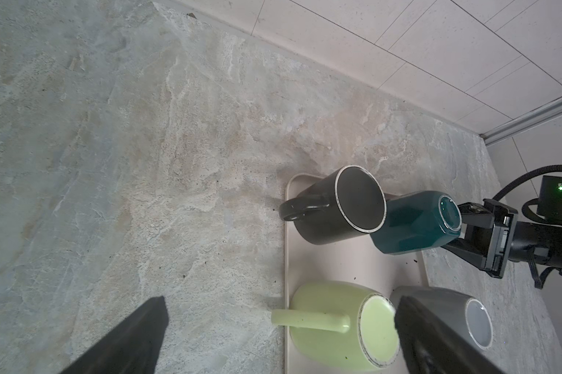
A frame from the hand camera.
with the handle seen at x=294, y=318 as reference, is the black mug seen at x=338, y=210 up or down in the image
(a) up
(b) down
(a)
Someone wants to drag the black mug seen at x=338, y=210 to the dark teal mug seen at x=424, y=217. Do they drag it right or left in the picture?
(a) right
(b) left
(a)
Looking at this image, is the handle seen at x=294, y=318 placed to the right or the left of the dark teal mug seen at x=424, y=217?
(a) right
(b) left
(b)
